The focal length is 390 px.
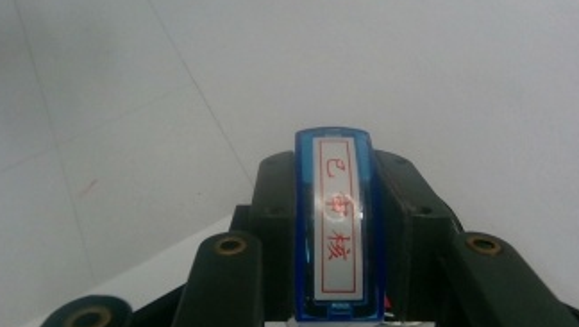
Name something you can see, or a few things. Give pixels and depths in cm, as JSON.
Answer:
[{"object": "stamp", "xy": [335, 224], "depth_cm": 8.4}]

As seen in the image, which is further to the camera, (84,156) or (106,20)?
(106,20)

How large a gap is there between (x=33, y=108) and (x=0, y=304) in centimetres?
12.6

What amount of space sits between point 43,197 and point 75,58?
0.109 metres

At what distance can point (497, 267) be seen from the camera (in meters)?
0.064

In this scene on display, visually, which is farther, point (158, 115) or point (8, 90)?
point (8, 90)

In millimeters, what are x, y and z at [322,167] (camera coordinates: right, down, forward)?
(8, 1, 88)

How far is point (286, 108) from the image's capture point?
9.29 inches

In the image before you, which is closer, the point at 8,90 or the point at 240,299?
the point at 240,299

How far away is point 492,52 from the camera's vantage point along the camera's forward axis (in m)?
0.242

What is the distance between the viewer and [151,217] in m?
0.209

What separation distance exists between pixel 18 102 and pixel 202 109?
0.418 feet

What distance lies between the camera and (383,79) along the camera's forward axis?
0.786ft

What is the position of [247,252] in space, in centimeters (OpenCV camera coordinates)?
(-0.7, 1.6, 6.9)

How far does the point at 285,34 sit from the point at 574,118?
0.183m

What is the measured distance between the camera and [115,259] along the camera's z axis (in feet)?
0.652

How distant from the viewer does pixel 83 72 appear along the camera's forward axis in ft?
0.879

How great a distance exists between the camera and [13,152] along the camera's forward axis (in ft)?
0.785
